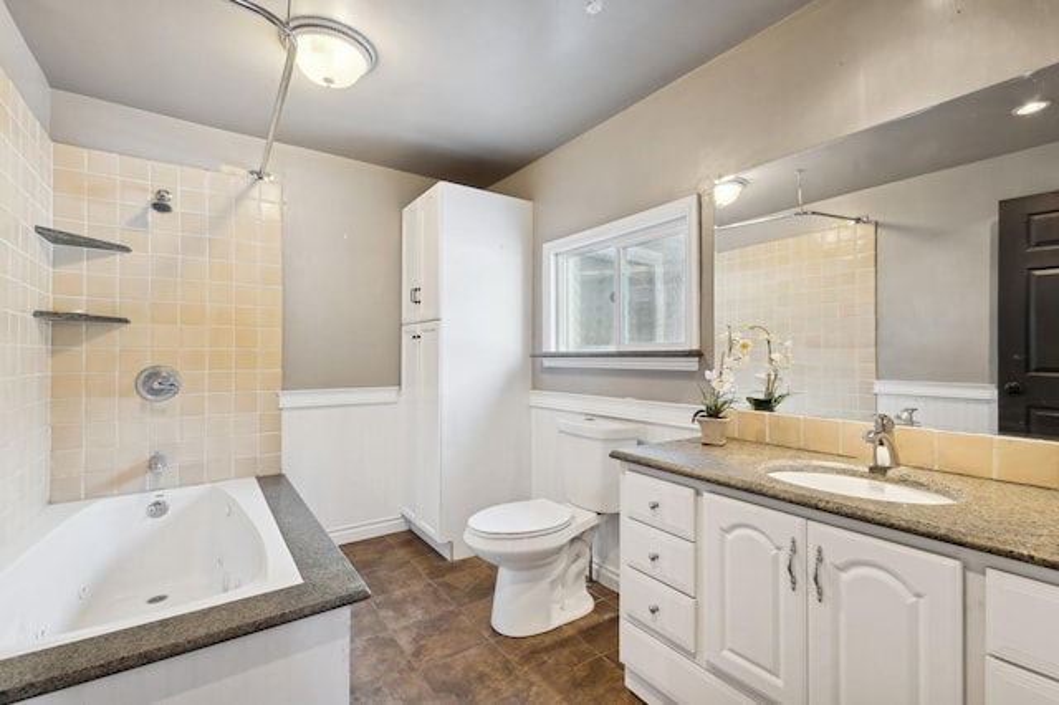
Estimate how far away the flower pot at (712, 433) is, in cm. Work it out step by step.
Endpoints: (695, 421), (729, 421)
Physical size ≈ 12.5 cm
Apparent size = 729 − 695 = 34 px
Focal length ≈ 470 px
Distance = focal length × physical size ÷ apparent size = 470 × 12.5 ÷ 34 = 172.8 cm
